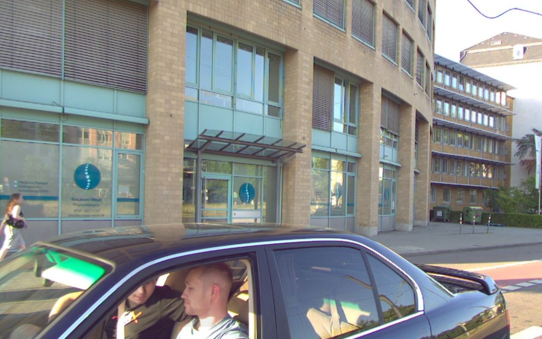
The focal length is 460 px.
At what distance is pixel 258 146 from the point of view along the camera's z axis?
15806 mm

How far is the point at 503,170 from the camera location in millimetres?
58234

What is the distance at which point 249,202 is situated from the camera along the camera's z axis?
1609 cm

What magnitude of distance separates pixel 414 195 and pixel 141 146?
56.3 ft

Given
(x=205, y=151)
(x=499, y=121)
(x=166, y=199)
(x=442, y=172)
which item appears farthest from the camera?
(x=499, y=121)

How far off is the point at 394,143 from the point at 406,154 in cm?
105

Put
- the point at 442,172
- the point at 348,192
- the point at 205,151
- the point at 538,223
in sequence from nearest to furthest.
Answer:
the point at 205,151, the point at 348,192, the point at 538,223, the point at 442,172

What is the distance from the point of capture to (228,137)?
15552mm

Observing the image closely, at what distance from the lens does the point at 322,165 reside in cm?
2282

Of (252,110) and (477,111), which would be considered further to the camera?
(477,111)

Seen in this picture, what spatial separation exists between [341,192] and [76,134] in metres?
10.8

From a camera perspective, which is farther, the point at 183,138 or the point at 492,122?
the point at 492,122

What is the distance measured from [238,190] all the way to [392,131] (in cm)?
1235

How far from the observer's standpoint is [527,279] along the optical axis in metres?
9.66

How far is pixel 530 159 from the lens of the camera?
57968mm

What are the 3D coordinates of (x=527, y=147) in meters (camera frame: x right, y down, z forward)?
(30.98, -2.58, 54.55)

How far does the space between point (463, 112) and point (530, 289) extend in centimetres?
4759

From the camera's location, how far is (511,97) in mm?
60793

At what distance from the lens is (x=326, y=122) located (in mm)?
19433

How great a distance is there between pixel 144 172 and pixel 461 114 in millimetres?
48624

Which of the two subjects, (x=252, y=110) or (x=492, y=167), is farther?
(x=492, y=167)

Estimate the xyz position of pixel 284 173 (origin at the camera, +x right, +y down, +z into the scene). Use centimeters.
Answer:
(49, 15, 1699)

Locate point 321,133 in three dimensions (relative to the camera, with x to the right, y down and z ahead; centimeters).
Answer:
(208, -141, 1892)
